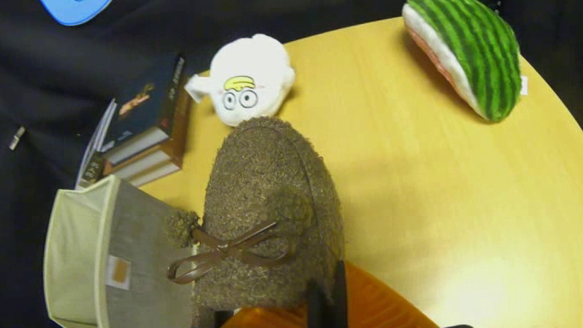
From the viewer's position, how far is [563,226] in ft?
0.69

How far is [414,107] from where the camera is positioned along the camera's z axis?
0.40 meters

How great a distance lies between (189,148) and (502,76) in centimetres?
56.2

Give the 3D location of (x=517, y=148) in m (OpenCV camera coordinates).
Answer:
(0.305, -0.021, 0.290)

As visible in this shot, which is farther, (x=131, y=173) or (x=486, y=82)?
(x=131, y=173)

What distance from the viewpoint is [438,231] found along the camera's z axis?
0.29 m

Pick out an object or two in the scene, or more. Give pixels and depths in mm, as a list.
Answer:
- table (486, 201): 282 mm
- beige storage box (119, 269): 255 mm
- brown fuzzy shoe (268, 209): 131 mm
- watermelon-slice plush (467, 51): 285 mm
- white plush toy (249, 81): 435 mm

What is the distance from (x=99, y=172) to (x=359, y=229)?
56.9 cm

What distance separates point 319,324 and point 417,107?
40.1 centimetres

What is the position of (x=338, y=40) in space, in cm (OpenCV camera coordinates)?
(9.8, -31.9, 56.9)

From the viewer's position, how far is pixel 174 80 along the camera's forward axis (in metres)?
0.52

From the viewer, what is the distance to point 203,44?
695 mm

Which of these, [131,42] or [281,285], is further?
[131,42]

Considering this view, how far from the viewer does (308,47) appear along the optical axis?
594 millimetres

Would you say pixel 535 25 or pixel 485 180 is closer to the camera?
pixel 485 180

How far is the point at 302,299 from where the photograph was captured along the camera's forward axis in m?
0.10

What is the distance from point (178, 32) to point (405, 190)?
2.342 ft

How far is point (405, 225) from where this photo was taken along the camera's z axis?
314 mm
